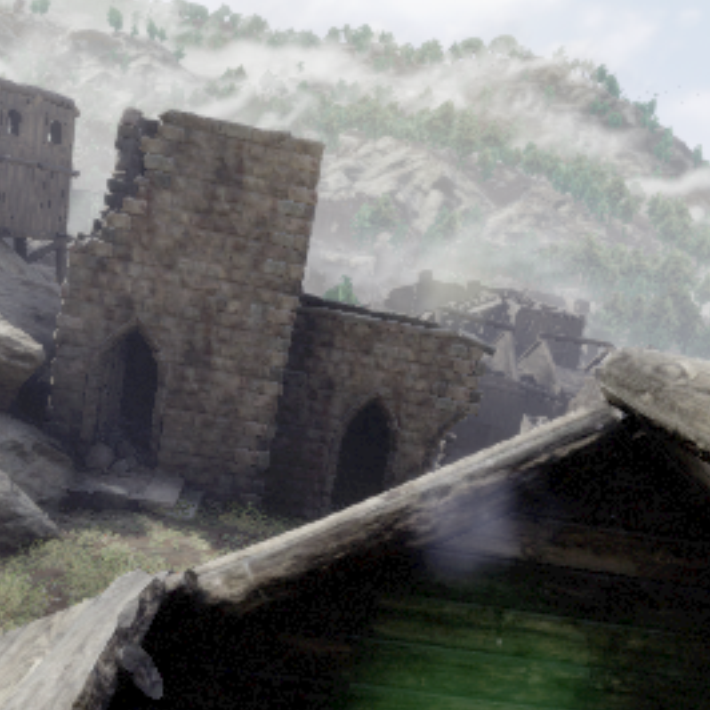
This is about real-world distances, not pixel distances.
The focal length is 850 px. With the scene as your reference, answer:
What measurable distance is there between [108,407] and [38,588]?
383 inches

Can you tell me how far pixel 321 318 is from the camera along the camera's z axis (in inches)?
1002

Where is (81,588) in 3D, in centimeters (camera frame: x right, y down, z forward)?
(-494, 438, 1644)

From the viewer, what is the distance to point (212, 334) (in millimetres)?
24243

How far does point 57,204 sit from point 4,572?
25378 mm

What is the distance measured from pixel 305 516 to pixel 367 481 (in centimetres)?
485

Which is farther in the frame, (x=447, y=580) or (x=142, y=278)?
(x=142, y=278)

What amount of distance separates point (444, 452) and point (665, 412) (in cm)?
3013

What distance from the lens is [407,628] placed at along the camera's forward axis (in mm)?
5156

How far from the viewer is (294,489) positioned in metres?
26.2

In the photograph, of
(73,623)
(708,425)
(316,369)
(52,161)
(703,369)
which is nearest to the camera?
(708,425)

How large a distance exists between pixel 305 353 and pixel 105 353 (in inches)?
215

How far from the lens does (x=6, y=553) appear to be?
18275 millimetres

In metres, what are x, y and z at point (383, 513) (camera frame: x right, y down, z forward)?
(0.19, 0.94, 4.99)

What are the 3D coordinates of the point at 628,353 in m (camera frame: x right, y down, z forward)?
(1.71, 0.00, 5.11)

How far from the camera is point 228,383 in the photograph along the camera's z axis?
2446 centimetres

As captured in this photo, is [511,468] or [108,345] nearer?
[511,468]

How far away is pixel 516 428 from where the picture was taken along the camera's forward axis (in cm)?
4989

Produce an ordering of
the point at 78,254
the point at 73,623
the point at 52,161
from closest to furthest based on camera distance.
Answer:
the point at 73,623 → the point at 78,254 → the point at 52,161

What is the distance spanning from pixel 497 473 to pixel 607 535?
84 cm

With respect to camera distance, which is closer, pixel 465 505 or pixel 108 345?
pixel 465 505

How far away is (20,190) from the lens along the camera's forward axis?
3709 cm

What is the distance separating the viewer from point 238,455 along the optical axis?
81.1 ft
